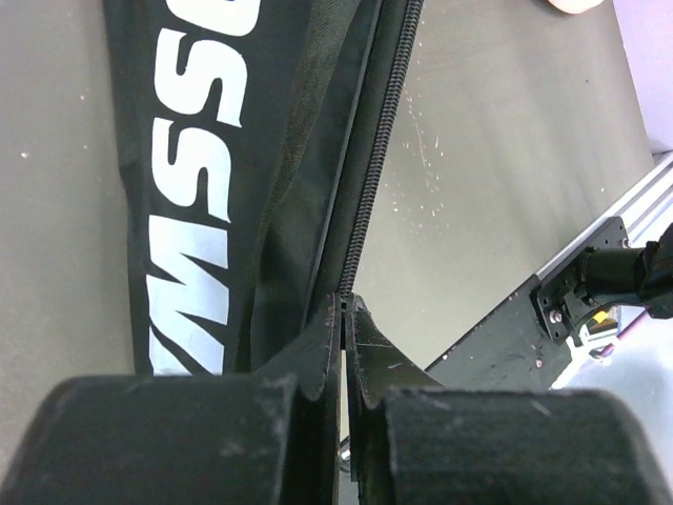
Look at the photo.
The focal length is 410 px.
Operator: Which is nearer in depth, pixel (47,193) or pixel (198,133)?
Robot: pixel (198,133)
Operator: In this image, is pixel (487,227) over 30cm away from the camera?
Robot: yep
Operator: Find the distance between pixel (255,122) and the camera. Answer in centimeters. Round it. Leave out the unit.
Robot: 16
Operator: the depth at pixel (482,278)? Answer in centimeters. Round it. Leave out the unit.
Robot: 39
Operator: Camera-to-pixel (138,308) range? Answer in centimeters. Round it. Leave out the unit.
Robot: 23
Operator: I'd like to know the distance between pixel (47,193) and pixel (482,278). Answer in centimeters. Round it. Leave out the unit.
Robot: 34
